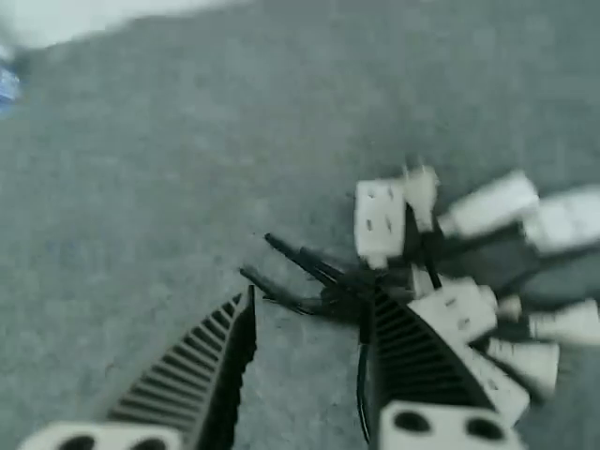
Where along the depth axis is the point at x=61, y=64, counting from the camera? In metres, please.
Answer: 0.353
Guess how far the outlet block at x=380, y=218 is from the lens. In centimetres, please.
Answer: 27.3
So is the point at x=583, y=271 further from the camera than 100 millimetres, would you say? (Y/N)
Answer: Y
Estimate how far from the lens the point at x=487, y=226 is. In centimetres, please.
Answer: 26.0
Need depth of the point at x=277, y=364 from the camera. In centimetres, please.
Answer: 26.3
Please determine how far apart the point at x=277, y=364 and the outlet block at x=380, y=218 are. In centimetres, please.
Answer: 11.2
